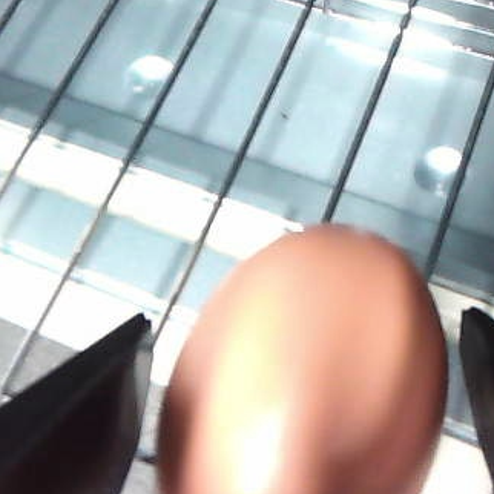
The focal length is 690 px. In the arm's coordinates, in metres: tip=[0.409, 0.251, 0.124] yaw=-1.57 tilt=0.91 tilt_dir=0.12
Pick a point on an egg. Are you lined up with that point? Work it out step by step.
Egg: pixel (304, 399)
Where the gripper would land if lowered vertically: (310, 332)
Gap right in the picture ~ 0.003 m
Gap up in the picture ~ -0.017 m
Picture right, in the arm's axes = (cos(yaw), sin(yaw)) = (cos(-1.57), sin(-1.57)) = (0.001, -1.000)
Picture up, in the arm's axes = (-sin(yaw), cos(yaw)) = (1.000, 0.001)
Move = gap right * picture right + gap up * picture up = 0.003 * (0.001, -1.000) + (-0.017) * (1.000, 0.001) = (-0.017, -0.003) m
New position = tip + move = (0.409, 0.251) + (-0.017, -0.003) = (0.392, 0.248) m
Length of the move = sqrt((-0.017)**2 + (-0.003)**2) = 0.017 m
Lined up (within 0.02 m)? 0.017 < 0.02, so yes
